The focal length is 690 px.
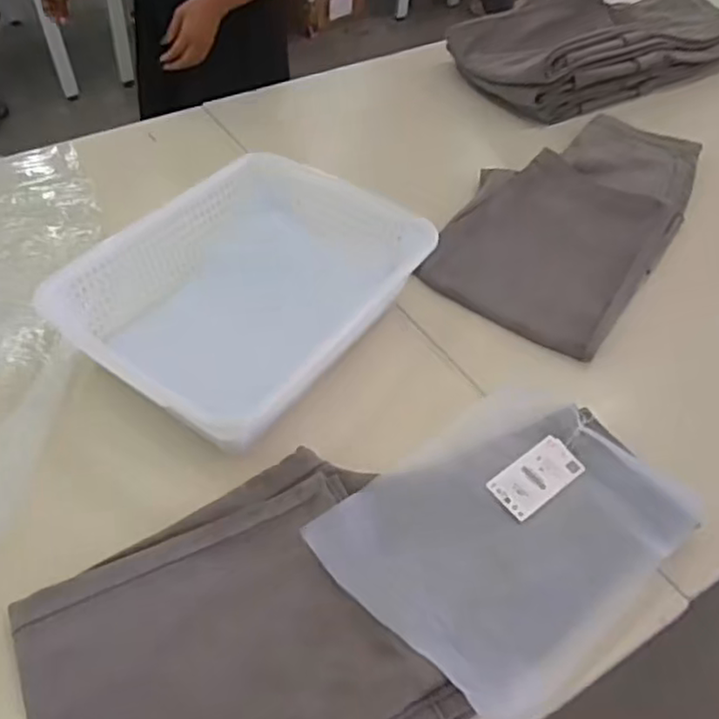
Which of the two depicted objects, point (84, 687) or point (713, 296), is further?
point (713, 296)

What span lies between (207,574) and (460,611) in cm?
24.9

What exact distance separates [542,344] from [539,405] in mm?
113

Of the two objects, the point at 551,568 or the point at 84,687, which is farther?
the point at 551,568

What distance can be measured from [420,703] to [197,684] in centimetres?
19.6

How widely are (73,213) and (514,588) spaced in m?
0.867

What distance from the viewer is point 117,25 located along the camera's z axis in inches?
89.59

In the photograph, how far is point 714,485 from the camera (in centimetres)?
197.3

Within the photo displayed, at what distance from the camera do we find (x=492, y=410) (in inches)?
33.23

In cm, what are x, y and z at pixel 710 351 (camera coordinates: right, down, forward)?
(91.2, -2.2, 185.7)

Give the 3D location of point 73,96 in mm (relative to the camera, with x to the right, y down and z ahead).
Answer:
(-1021, -940, 2381)

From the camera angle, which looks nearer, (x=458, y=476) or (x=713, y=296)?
(x=458, y=476)

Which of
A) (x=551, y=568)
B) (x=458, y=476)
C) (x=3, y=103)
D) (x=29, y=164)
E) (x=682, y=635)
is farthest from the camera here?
(x=3, y=103)

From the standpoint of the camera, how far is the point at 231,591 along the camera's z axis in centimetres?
65.7

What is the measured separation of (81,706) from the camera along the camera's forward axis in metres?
0.574

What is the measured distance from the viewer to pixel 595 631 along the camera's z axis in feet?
2.171

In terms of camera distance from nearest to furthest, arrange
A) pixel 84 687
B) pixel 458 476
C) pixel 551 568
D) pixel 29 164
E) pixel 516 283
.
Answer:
pixel 84 687 < pixel 551 568 < pixel 458 476 < pixel 516 283 < pixel 29 164

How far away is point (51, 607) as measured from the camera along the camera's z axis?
2.079 ft

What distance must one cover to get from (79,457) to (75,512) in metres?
0.064

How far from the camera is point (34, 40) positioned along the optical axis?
2409 millimetres

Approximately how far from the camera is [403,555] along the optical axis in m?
0.712

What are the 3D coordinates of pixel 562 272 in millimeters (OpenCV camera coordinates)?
(289, -125, 1002)

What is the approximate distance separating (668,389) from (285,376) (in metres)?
1.489
